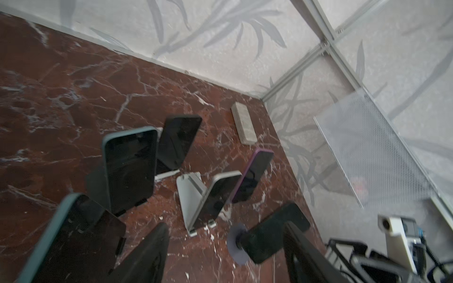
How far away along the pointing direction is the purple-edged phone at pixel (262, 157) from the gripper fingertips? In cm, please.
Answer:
24.8 cm
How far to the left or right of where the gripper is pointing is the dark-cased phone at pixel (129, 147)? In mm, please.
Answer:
Left: 129 mm
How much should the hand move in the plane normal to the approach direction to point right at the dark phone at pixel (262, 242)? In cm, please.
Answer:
Right: 7.9 cm, down: 24.9 cm
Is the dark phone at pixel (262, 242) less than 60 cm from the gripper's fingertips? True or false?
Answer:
True
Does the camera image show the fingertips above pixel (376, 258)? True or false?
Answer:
True
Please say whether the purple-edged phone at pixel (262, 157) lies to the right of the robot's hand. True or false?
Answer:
True
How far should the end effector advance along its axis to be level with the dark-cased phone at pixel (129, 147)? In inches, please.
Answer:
4.9 in
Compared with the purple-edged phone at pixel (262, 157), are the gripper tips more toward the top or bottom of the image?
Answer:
Bottom
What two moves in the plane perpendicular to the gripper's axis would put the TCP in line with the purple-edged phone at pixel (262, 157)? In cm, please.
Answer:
Right: 8.4 cm, down: 11.0 cm
